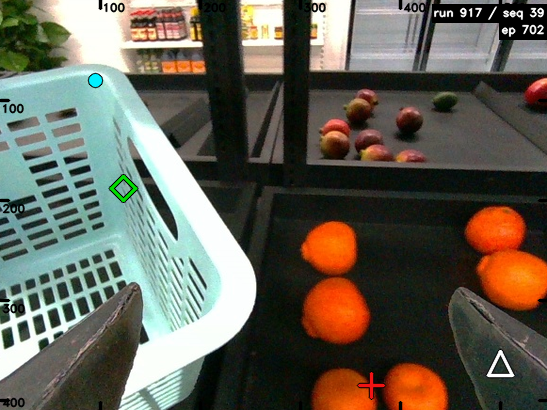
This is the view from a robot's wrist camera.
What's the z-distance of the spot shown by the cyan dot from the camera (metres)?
0.322 metres
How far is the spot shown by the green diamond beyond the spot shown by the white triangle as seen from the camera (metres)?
0.288 metres
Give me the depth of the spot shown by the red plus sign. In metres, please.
0.478 metres
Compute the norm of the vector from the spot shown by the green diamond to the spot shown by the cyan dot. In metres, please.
0.103 metres
